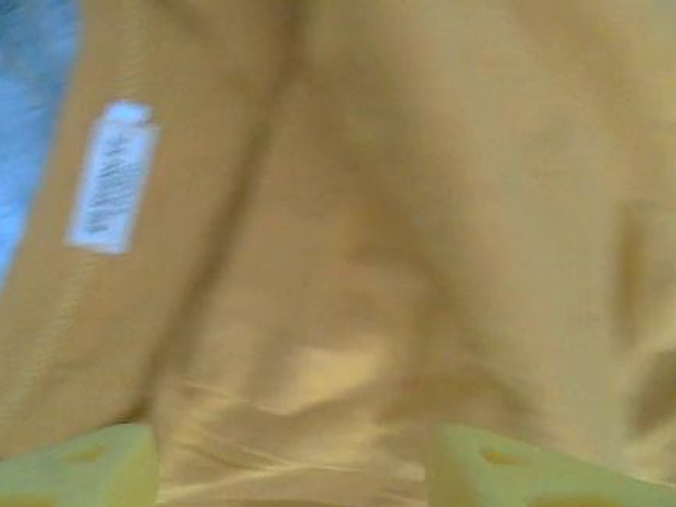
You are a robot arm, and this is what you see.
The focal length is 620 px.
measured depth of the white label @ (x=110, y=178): 18.0 cm.
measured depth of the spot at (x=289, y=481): 20.2 cm.
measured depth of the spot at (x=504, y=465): 7.9 cm.
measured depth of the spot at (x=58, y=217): 18.0 cm.
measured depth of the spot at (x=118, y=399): 19.0 cm.
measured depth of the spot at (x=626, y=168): 21.3 cm.
